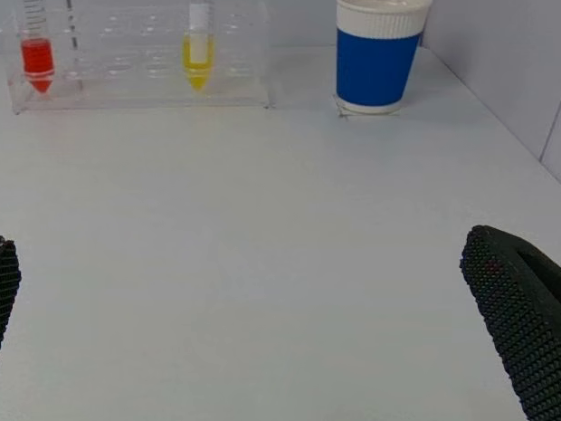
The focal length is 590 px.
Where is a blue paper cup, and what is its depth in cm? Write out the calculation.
Location: (382, 12)
Endpoints: (337, 50), (415, 50)
Apparent size = 415 - 337 = 78 px
Actual size ≈ 6.3 cm
Depth = focal length × actual size / apparent size = 590 × 6.3 / 78 = 47.7 cm
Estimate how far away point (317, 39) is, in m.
0.673
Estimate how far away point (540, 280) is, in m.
0.105
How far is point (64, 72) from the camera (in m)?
0.567
